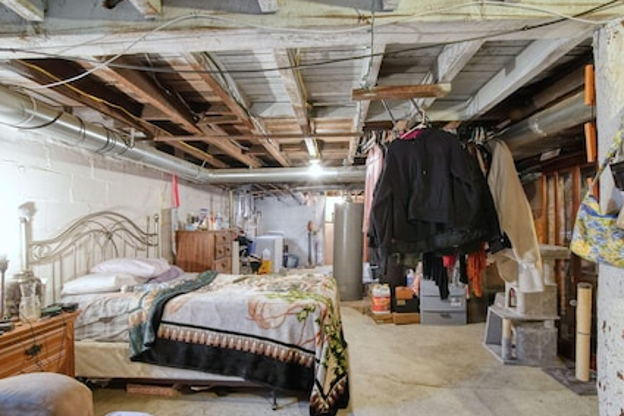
1. Q: distance between the pink garment @ (370, 187) and the white pipe @ (583, 332)? Tell me briefly.
The distance from the pink garment @ (370, 187) to the white pipe @ (583, 332) is 1.62 m.
2. Estimate the physical length of the white pipe @ (583, 332) from the picture. Tell me briefly.
The longest side of the white pipe @ (583, 332) is approximately 0.60 m.
3. Check whether the width of the white pipe @ (583, 332) is under 0.2 m. (yes/no)
yes
4. length the pink garment please
Tell me briefly.
The span of the pink garment along its longest direction is 0.60 m.
5. Tell me how far into the scene the pink garment sits, measured from the camera. Tell me briefly.
The estimated depth of the pink garment from the camera is 2.06 m.
